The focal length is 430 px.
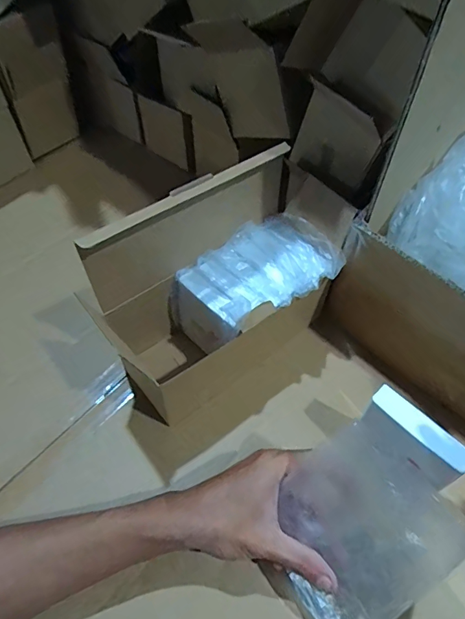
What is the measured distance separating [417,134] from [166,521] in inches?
15.13

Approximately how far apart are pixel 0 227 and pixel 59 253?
78mm

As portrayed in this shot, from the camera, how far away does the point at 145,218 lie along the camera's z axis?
0.333 m

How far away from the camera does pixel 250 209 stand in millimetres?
422

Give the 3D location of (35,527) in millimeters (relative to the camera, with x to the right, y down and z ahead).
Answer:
(-150, 167, 330)

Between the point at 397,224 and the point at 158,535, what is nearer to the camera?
the point at 158,535

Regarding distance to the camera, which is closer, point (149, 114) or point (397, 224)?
point (397, 224)

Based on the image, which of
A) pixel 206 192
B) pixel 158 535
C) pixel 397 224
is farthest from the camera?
pixel 397 224

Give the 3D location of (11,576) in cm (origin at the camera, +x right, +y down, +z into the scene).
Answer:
(-15.2, 18.4, 29.8)

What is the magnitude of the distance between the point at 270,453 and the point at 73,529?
156 mm

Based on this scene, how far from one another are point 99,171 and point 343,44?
403 mm

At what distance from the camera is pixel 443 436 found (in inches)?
13.20

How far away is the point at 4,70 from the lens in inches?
22.06

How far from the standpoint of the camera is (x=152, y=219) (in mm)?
343

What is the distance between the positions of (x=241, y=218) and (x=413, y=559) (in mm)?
318

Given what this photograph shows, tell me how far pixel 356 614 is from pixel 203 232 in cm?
32.8

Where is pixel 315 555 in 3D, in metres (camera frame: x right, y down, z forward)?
(0.062, 0.184, 0.319)

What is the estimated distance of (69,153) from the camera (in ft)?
2.076

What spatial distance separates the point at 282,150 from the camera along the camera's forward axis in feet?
1.270

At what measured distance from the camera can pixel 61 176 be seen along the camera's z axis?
2.029 feet

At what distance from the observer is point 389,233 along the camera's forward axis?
1.356 feet

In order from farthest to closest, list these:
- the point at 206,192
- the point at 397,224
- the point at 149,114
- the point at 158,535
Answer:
the point at 149,114 → the point at 397,224 → the point at 206,192 → the point at 158,535
